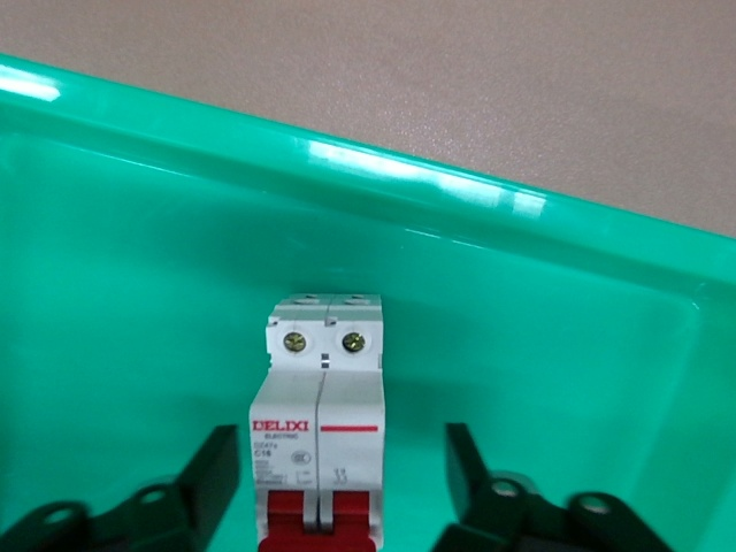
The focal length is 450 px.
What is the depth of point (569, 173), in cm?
16.6
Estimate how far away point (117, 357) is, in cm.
18.1
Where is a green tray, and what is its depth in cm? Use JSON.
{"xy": [552, 346], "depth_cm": 18.0}
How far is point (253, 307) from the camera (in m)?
0.177
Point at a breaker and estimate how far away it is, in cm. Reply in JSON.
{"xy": [319, 442], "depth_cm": 11.6}
